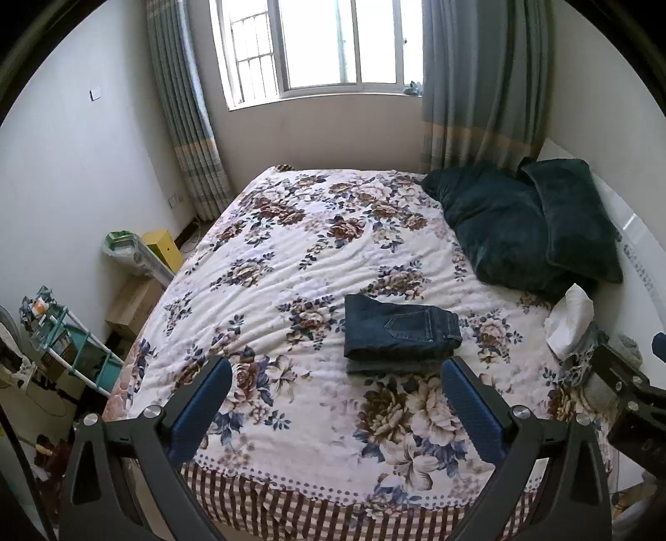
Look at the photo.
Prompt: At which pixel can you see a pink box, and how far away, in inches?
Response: I don't see the pink box anywhere in the frame.

Prompt: Find the floral bedspread. Give the pixel, then the depth in inches.
Response: column 333, row 258, 39.0 inches

